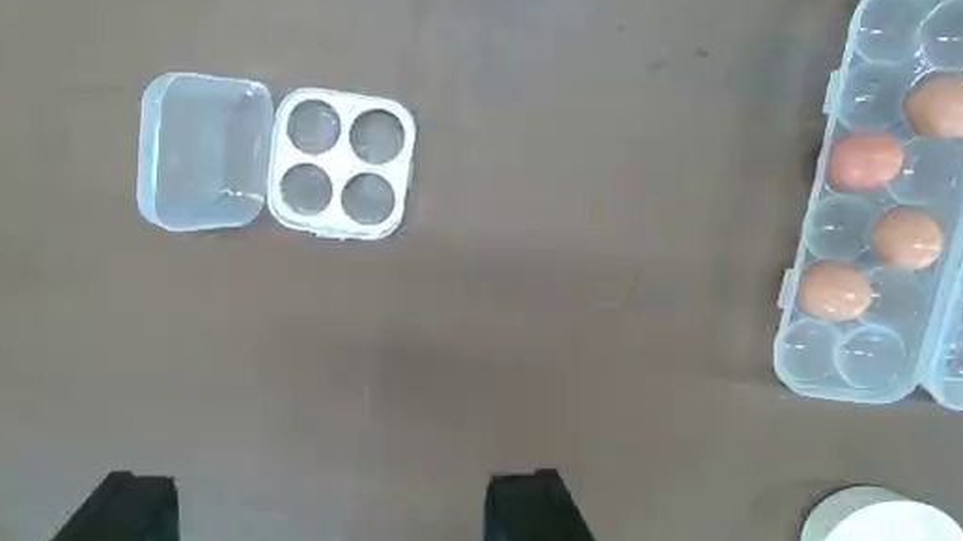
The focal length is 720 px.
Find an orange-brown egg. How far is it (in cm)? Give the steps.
Location: (906, 237)
Opposite edges: (887, 261), (930, 217)
Size in pixels = sqrt((930 - 887)^2 + (261 - 217)^2) = 62 px
Physical size ≈ 4.2 cm
Depth = focal length * physical size / size in pixels = 720 * 4.2 / 62 = 48.8 cm
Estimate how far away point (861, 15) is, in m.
0.491
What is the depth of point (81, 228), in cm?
58.0
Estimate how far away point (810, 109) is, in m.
0.535
